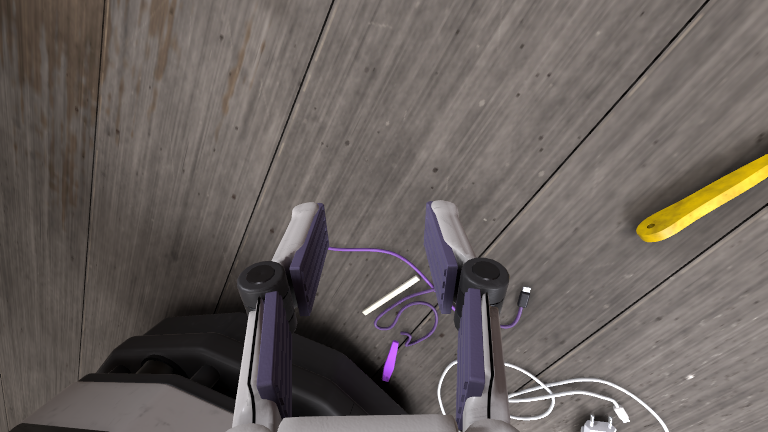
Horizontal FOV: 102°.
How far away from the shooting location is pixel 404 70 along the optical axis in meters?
0.288

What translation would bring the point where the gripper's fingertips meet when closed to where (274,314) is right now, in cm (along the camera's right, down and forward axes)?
(-2.7, 1.6, -4.8)

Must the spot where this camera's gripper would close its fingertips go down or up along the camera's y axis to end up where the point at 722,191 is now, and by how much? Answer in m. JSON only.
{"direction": "up", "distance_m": 0.030}

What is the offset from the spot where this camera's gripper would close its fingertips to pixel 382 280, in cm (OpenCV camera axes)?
(0.2, 6.8, 25.0)

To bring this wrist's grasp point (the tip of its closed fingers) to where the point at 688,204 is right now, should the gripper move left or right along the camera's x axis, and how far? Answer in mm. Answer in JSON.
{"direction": "right", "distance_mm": 258}

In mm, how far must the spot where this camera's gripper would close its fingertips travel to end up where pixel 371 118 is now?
207

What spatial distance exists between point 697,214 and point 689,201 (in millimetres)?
14

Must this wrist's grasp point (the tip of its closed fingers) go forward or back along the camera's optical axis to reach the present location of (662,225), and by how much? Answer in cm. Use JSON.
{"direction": "forward", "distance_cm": 13.1}

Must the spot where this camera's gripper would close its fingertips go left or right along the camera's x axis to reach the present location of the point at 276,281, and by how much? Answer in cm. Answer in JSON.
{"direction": "left", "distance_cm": 3.0}

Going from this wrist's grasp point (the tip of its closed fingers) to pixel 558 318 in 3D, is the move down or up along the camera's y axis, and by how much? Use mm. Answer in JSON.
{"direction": "down", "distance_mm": 102}

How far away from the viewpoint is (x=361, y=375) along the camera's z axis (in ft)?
1.314

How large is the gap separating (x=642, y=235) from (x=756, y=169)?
85 mm

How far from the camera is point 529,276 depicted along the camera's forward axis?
33.7 cm

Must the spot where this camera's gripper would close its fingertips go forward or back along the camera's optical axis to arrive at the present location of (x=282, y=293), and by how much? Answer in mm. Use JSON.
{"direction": "back", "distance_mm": 36}

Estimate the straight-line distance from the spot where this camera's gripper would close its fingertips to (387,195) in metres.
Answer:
0.207

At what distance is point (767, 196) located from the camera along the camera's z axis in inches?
10.17

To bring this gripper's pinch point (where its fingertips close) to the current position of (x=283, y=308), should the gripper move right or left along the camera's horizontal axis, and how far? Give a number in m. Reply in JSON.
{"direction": "left", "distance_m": 0.028}

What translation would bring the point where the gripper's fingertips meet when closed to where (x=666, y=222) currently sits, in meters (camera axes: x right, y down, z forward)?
(0.242, -0.005, 0.131)

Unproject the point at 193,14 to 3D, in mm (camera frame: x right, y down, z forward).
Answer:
(-191, -202, 315)

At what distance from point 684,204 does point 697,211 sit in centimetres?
1.3
